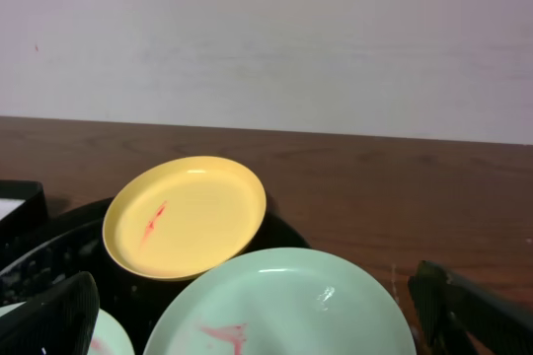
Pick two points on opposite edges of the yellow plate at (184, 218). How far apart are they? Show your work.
Actual span ≈ 18.0 cm
Edges: (110, 254), (259, 179)
Span in pixels = √((259 − 110)² + (254 − 179)²) = 167 px
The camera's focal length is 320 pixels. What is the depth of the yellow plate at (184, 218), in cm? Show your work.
Depth = focal length × actual span ÷ span in pixels = 320 × 18.0 ÷ 167 = 34.5 cm
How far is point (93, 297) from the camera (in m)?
0.095
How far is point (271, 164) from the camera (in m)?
0.506
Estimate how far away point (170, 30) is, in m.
0.590
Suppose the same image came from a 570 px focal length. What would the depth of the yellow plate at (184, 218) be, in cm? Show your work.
Depth = focal length × actual span ÷ span in pixels = 570 × 18.0 ÷ 167 = 61.4 cm
